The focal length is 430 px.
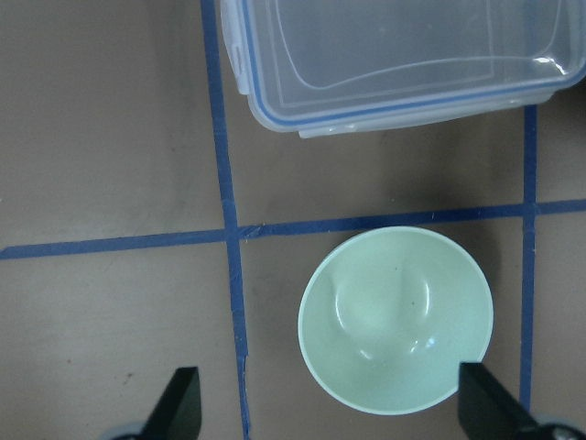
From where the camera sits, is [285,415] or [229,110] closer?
[229,110]

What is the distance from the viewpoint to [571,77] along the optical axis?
0.253 meters

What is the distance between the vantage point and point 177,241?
33.5 centimetres

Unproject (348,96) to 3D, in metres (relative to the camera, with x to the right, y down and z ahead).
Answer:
(0.040, -0.092, 0.319)

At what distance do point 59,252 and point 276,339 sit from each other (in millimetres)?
184

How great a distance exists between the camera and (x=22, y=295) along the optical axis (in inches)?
13.27

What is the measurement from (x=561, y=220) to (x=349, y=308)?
0.611 feet

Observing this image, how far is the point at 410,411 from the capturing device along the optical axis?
0.303 m

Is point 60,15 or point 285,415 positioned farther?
point 285,415

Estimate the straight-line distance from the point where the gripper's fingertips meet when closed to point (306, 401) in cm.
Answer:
22.4

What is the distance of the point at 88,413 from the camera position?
0.355 m

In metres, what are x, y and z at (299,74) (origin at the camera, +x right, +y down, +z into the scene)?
(0.004, -0.108, 0.317)

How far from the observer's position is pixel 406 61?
31.9 centimetres

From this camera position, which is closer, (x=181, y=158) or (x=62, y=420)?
(x=181, y=158)

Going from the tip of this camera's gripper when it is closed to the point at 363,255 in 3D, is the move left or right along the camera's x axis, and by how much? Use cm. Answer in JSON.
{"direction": "right", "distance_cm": 4.2}

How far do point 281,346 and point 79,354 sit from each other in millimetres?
165

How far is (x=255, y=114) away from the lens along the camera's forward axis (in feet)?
0.834

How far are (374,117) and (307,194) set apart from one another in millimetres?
98

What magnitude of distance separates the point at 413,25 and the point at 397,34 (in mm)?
13

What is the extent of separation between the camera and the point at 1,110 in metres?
0.314

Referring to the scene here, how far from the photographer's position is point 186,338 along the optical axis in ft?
1.142

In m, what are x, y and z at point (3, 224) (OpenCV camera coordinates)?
(-0.225, 0.003, 0.327)

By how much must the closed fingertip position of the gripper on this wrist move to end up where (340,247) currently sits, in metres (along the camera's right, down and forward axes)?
(0.018, -0.039, 0.124)

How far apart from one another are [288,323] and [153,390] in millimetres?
127

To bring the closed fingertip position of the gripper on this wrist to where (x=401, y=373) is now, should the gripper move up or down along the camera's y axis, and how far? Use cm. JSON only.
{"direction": "down", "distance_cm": 6.1}
